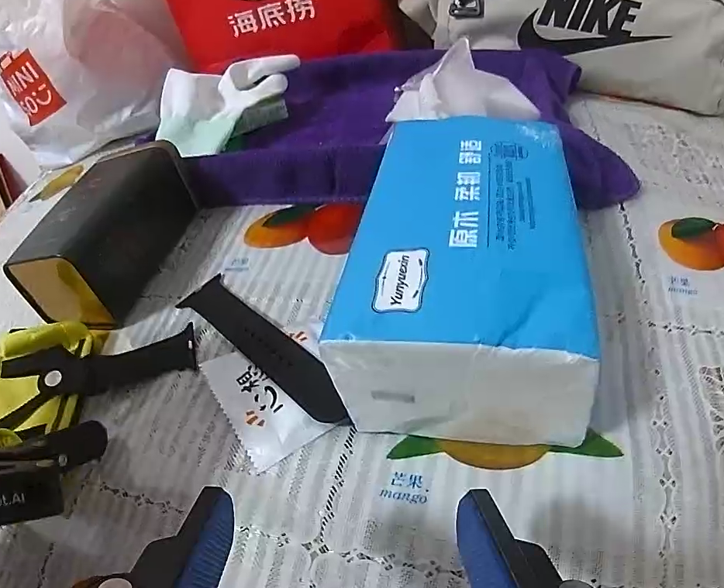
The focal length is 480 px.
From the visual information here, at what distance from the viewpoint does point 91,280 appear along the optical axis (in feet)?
0.770

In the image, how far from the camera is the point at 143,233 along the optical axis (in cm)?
27.6

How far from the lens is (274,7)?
1.411ft

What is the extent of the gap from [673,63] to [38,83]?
63.7 centimetres

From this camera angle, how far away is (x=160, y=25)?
50.2cm

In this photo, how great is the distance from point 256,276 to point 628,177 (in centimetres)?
22.9

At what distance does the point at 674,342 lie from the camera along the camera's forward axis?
18.0cm

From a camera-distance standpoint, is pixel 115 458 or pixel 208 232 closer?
pixel 115 458

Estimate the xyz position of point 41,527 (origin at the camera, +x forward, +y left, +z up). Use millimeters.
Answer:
(169, 154, -104)

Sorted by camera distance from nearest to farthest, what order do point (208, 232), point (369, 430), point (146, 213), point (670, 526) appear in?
point (670, 526) → point (369, 430) → point (146, 213) → point (208, 232)

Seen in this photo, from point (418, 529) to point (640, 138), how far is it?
32.8cm

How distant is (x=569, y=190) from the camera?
0.580ft

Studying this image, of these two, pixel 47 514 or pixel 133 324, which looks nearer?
pixel 47 514

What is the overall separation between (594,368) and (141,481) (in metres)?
0.183

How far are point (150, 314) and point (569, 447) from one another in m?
0.231

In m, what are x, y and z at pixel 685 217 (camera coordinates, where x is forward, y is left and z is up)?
(0.238, -0.193, 0.055)

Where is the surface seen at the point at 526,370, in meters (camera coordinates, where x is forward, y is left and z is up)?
(0.133, -0.048, -0.021)

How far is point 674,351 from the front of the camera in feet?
0.581

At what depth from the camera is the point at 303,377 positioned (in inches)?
7.79

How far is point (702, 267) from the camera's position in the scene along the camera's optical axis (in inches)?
8.19

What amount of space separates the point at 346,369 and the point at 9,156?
94.8 centimetres

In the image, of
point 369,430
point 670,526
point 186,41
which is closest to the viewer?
point 670,526

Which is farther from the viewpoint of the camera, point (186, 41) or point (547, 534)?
point (186, 41)
